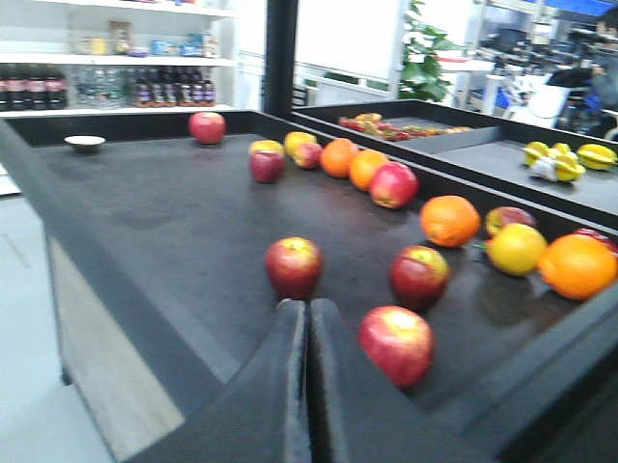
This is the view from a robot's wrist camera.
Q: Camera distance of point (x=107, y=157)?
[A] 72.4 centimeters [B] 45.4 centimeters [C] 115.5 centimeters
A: [C]
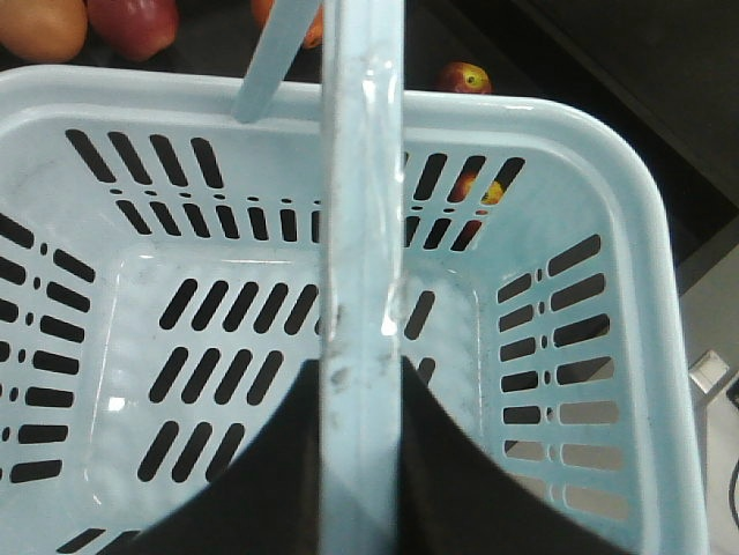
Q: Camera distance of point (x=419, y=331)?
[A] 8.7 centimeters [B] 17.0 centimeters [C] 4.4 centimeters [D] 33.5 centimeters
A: [D]
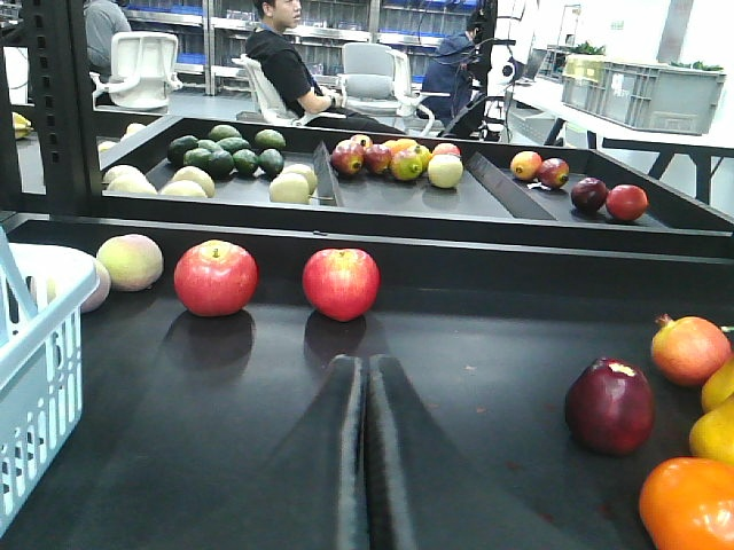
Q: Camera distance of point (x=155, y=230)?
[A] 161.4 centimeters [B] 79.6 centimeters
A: [B]
